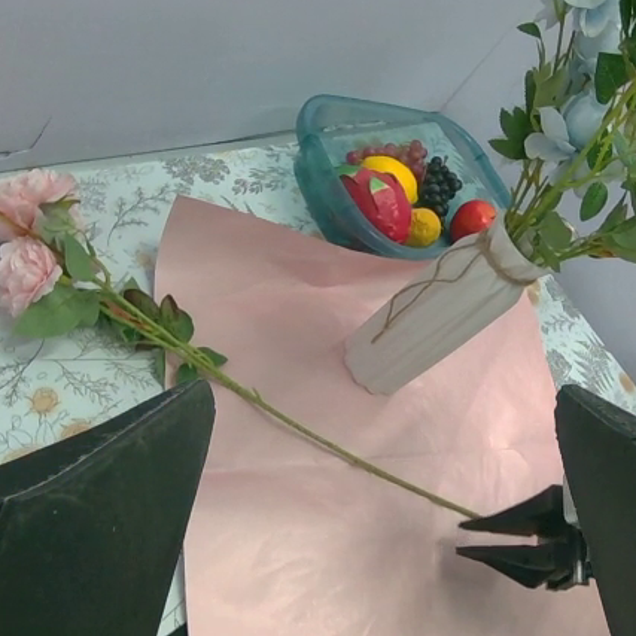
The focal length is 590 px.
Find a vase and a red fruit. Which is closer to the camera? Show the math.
Vase: pixel (477, 280), depth ~ 51.0 cm
Red fruit: pixel (477, 213), depth ~ 85.4 cm
Depths: 51.0 < 85.4
Closer: vase
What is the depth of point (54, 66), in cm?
46.8
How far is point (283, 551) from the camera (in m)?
0.483
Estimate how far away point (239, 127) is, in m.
0.711
